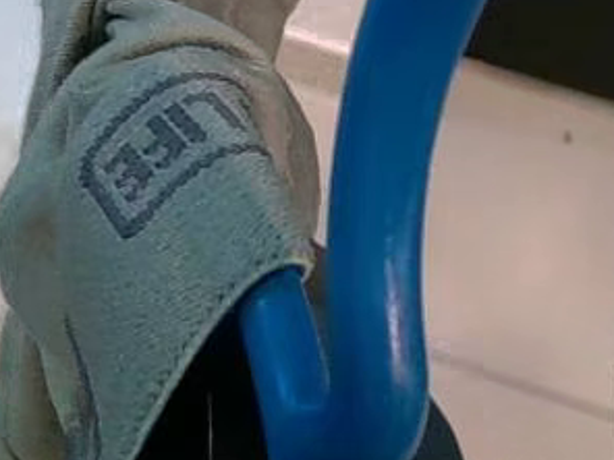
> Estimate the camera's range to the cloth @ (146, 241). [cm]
About 8.5 centimeters
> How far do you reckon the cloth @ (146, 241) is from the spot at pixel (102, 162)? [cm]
About 1.5 centimeters
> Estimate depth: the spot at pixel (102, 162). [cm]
About 9.5 centimeters
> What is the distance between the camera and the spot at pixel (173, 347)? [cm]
About 7.6 centimeters
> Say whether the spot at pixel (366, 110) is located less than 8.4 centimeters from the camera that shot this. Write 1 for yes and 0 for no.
1
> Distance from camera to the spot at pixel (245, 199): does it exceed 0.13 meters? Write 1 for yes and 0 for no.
0
